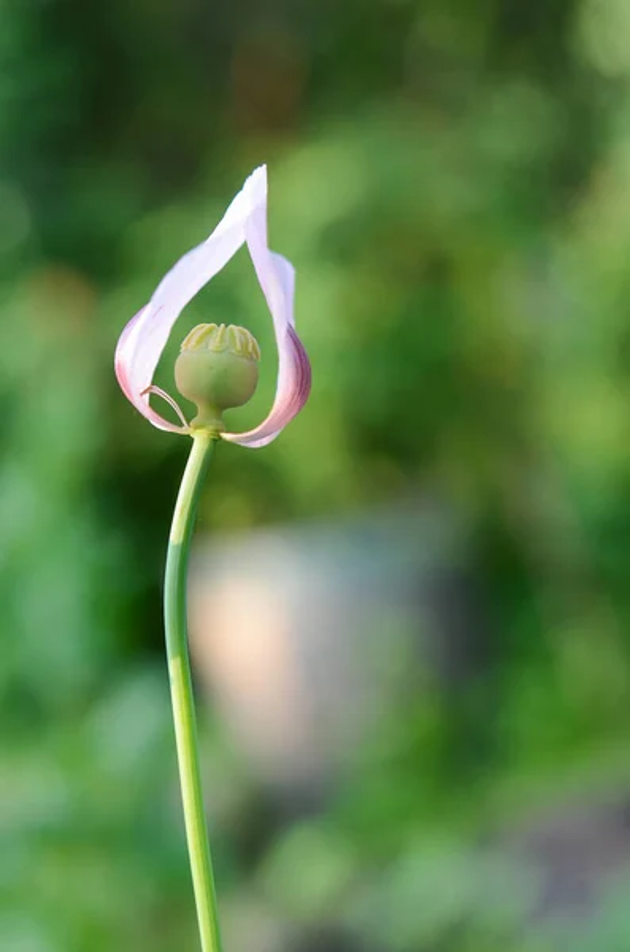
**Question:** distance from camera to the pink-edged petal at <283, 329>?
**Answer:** about 0.422 meters

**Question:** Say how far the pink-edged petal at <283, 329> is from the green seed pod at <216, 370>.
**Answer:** about 0.021 meters

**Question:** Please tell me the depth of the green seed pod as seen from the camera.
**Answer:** about 0.434 meters

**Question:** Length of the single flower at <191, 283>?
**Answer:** about 0.061 meters

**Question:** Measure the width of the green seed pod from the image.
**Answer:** about 0.019 meters

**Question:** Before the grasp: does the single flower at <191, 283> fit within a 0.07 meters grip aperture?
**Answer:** yes

